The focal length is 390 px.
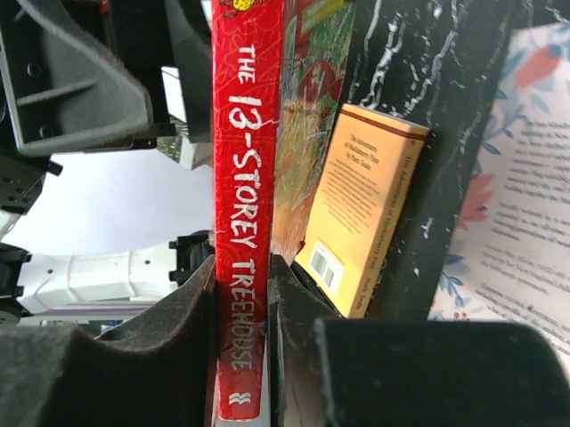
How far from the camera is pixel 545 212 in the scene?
0.184 meters

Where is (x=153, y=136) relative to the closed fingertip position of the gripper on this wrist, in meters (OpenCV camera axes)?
(-0.067, -0.068, 0.092)

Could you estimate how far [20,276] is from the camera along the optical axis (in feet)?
1.490

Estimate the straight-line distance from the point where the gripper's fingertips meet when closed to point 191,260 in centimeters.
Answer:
36.1

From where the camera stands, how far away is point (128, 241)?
791 mm

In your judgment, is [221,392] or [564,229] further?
[564,229]

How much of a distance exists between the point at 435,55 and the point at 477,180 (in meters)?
0.128

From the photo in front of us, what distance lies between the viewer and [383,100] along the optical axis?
0.355m

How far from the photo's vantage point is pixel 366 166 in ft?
1.101

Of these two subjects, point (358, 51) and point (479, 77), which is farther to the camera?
point (358, 51)

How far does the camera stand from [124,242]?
78.9 cm

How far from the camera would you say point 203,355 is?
4.11 inches

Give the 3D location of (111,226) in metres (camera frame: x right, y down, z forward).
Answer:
(-0.354, 0.026, 0.767)

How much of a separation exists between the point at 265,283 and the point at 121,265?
416mm

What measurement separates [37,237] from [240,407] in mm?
753

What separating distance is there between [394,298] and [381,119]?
0.480 ft

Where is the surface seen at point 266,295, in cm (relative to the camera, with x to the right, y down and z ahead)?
(-0.6, 2.5, 11.6)

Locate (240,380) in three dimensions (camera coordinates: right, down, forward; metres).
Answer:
(-0.015, 0.057, 0.130)

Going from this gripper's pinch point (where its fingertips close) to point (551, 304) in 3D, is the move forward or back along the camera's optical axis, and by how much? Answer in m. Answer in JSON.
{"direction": "forward", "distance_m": 0.029}

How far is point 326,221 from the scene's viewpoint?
0.391 m

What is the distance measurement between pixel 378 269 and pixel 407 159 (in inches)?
3.84

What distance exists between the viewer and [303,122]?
0.142 m

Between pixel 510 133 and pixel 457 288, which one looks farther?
pixel 457 288

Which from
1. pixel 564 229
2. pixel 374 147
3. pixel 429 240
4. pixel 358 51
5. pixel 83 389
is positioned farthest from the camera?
pixel 358 51

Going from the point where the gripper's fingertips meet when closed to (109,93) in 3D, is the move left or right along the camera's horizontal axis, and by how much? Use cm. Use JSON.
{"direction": "left", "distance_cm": 5.7}

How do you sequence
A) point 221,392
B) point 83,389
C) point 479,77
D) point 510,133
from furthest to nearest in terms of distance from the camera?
point 479,77, point 510,133, point 221,392, point 83,389

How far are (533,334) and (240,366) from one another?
10.8cm
